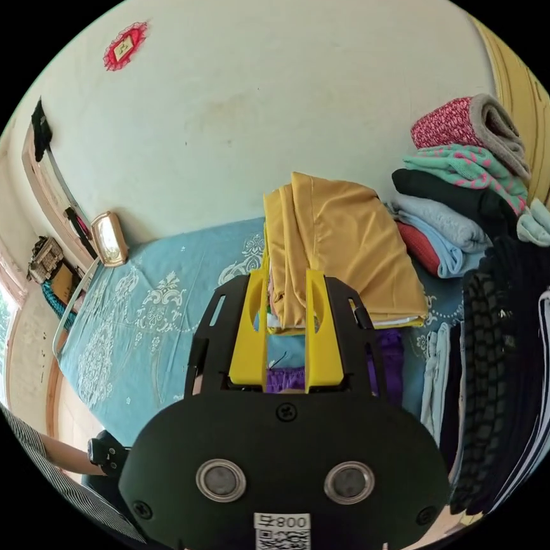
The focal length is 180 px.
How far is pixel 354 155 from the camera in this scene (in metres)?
0.62

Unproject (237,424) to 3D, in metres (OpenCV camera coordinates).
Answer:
(-0.012, 0.044, 0.041)

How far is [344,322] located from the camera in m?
0.08

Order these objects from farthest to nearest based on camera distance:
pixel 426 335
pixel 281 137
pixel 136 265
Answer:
pixel 136 265 > pixel 281 137 > pixel 426 335

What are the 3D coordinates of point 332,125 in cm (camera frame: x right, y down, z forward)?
(21.7, -59.2, 53.6)

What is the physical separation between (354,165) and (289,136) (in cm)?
31.6

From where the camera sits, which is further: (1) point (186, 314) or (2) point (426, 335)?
(1) point (186, 314)

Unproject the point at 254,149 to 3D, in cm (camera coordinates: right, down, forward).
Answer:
(-9.2, -50.4, 61.6)

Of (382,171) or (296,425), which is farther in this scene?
(382,171)

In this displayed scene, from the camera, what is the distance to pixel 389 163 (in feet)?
2.04

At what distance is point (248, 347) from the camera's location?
7.1cm

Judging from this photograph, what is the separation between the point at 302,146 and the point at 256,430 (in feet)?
2.66

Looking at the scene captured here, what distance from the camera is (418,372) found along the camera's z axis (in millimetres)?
254

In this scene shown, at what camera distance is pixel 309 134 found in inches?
22.47

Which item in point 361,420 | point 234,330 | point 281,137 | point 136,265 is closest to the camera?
point 361,420

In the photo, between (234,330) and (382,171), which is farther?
(382,171)

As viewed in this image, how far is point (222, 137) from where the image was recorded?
0.56 metres

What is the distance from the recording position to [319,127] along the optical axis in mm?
544

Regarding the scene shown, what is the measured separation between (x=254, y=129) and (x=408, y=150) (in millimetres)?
691

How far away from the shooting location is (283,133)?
568 mm

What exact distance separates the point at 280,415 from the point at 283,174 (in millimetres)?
814

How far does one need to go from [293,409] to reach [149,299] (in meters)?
0.89

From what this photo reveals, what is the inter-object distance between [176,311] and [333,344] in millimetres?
715
